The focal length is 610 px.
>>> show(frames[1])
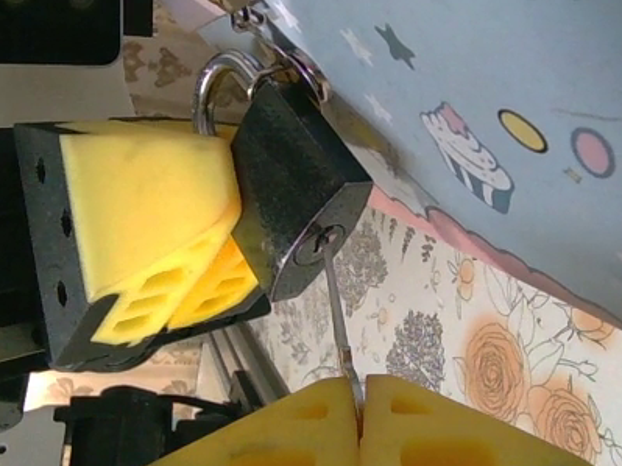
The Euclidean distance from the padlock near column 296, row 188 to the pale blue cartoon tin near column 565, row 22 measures 65 millimeters.
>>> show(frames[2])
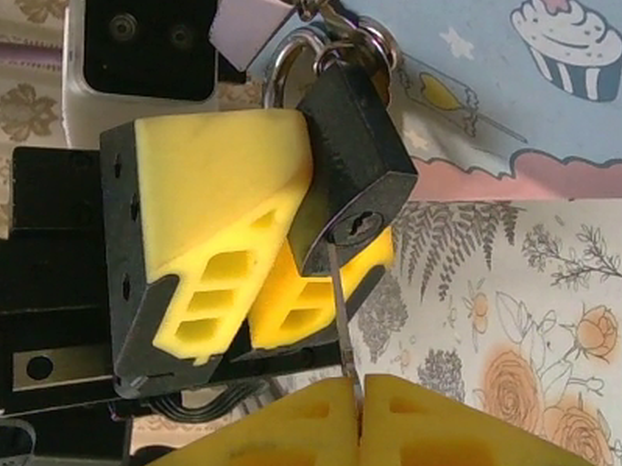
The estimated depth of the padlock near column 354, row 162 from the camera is 103 millimeters.
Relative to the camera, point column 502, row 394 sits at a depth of 249 millimeters.
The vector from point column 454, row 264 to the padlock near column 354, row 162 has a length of 205 millimeters.
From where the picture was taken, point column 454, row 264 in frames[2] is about 296 millimeters away.
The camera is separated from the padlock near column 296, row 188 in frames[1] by 108 millimeters.
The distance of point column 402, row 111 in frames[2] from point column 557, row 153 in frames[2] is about 38 millimeters.
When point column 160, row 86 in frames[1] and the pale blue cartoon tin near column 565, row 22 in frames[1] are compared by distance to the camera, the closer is the pale blue cartoon tin near column 565, row 22 in frames[1].
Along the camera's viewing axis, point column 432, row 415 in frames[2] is 78 millimeters out.
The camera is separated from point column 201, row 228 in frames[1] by 118 millimeters.
